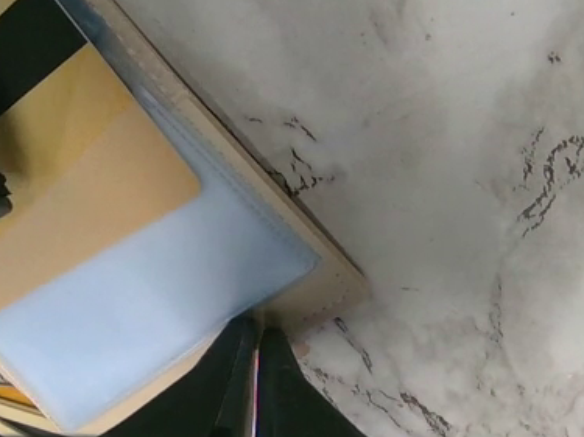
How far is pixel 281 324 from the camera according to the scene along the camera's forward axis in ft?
0.477

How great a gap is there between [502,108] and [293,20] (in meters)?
0.041

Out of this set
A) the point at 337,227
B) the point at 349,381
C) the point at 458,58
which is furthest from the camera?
the point at 349,381

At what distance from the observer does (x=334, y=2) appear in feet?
0.361

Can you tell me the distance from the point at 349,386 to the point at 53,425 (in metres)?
0.095

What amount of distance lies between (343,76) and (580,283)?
2.57 inches

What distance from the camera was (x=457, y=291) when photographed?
13.4 cm

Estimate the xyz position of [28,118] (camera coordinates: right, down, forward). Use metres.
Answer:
(-0.054, -0.020, 0.126)

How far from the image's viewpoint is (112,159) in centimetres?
12.8

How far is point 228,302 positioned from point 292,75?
0.178ft

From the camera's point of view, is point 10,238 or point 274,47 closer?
point 274,47

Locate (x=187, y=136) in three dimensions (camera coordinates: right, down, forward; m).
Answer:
(-0.021, -0.016, 0.124)

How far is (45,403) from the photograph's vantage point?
0.546ft

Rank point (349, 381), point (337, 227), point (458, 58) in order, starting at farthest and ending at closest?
point (349, 381)
point (337, 227)
point (458, 58)

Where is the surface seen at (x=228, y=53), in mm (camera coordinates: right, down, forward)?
(-12, -31, 118)

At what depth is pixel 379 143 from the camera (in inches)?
4.76

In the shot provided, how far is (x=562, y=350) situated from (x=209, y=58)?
0.099 meters

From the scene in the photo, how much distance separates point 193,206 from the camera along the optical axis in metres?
0.131

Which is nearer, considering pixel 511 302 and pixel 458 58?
pixel 458 58

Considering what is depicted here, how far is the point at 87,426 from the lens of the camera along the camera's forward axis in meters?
0.167

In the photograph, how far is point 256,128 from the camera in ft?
0.409

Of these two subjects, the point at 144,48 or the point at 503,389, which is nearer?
the point at 144,48

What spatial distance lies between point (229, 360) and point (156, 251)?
0.120ft
